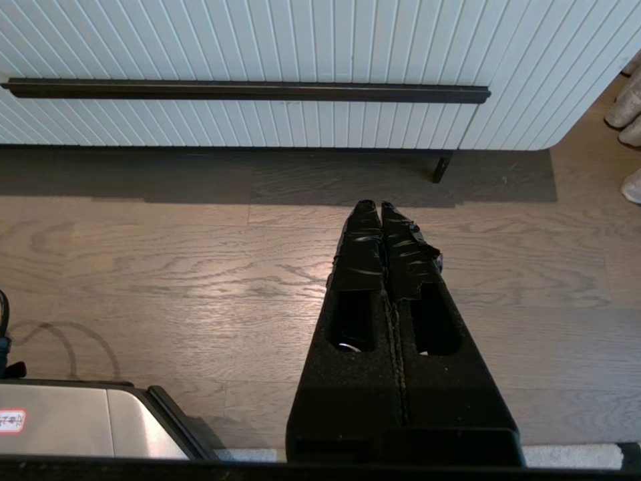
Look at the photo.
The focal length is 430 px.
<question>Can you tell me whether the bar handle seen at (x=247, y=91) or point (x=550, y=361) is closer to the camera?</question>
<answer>The bar handle seen at (x=247, y=91)</answer>
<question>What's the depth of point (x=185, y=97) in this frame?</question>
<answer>546 mm</answer>
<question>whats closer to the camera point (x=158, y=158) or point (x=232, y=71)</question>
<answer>Point (x=232, y=71)</answer>
